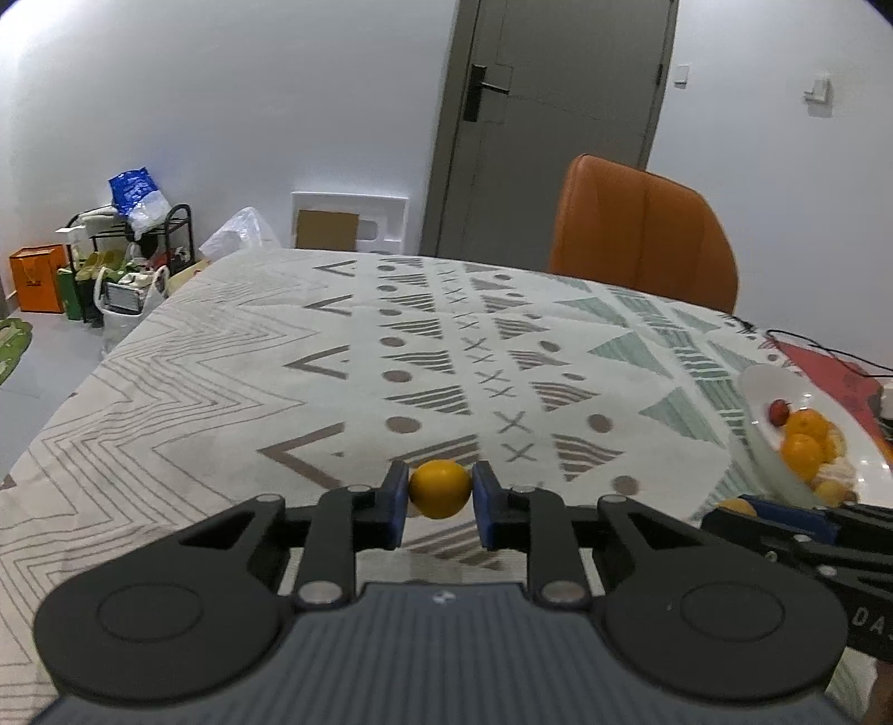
Question: Let me know the depth of the white plate at (761,383).
Answer: around 29.2 centimeters

Question: Let me know the depth of the red fruit at (779,409).
Answer: around 27.8 centimeters

Question: Let me know the depth of the orange at (438,484).
Answer: around 13.0 centimeters

Question: need width of the orange at (438,484)
Answer: around 2.0 centimeters

